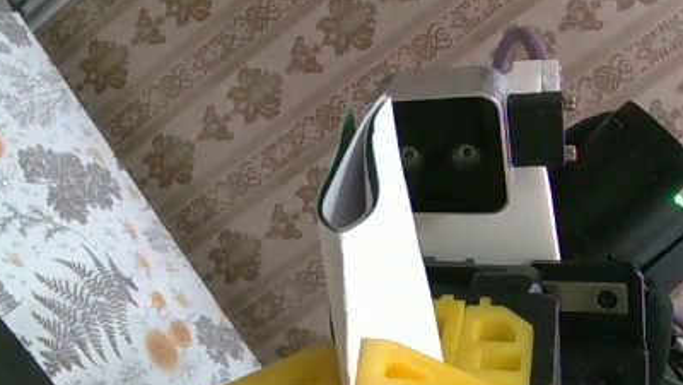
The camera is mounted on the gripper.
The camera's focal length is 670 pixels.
* **shift to point the jaws at the letter at [372, 233]:** 0.1 in right and 0.7 in up
* **fingers to the letter at [372, 233] forward along the gripper's axis:** 0.3 in
